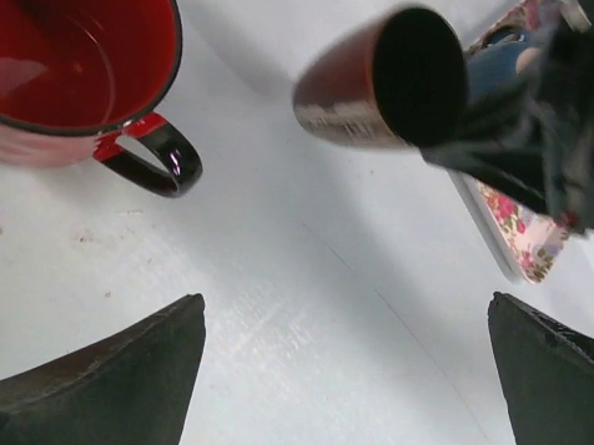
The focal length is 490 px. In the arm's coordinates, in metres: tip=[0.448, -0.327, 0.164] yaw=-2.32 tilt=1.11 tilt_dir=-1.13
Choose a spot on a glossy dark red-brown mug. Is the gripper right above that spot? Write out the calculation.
Glossy dark red-brown mug: at (66, 30)
Going straight down, the gripper lands at: (188, 302)
Error right in the picture ≈ -0.068 m
Error up in the picture ≈ 0.127 m
Picture right, in the arm's axes = (cos(yaw), sin(yaw)) = (cos(-2.32), sin(-2.32)) = (-0.681, -0.732)
Picture up, in the arm's axes = (-sin(yaw), cos(yaw)) = (0.732, -0.681)
Move = error right * picture right + error up * picture up = -0.068 * (-0.681, -0.732) + 0.127 * (0.732, -0.681) = (0.139, -0.037) m
New position = tip + move = (0.448, -0.327) + (0.139, -0.037) = (0.587, -0.364) m
Distance to move = sqrt(0.139^2 + (-0.037)^2) = 0.144 m
Lined up (within 0.02 m)? 0.144 >= 0.02, so no
